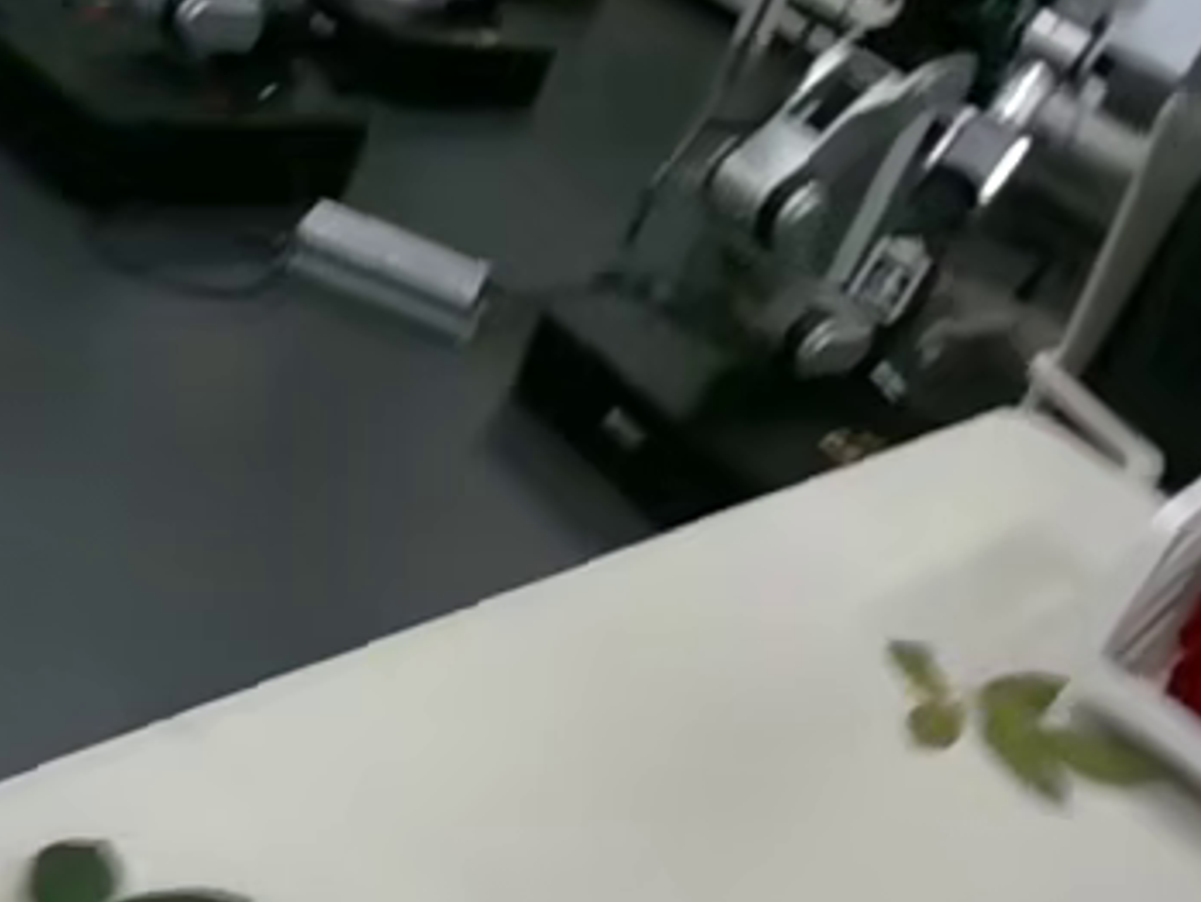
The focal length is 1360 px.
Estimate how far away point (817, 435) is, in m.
2.42
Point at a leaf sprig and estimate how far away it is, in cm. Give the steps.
Position in the image: (1016, 721)
Edges: (900, 673), (1149, 781)
Size in pixels = √((1149 - 900)² + (781 - 673)²) = 271 px
Actual size ≈ 14.9 cm
Depth = focal length · actual size / size in pixels = 1360 · 14.9 / 271 = 74.8 cm
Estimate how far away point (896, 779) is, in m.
0.66
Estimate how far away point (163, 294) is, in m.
2.37
